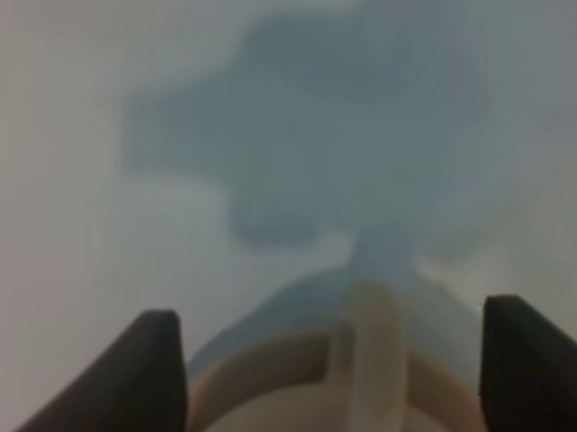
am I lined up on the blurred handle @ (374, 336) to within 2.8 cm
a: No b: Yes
a
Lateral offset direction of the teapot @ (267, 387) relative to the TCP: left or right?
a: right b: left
b
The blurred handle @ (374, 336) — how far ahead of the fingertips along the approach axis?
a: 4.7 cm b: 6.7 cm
b
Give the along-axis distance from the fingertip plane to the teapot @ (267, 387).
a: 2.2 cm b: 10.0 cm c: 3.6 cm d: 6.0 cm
d
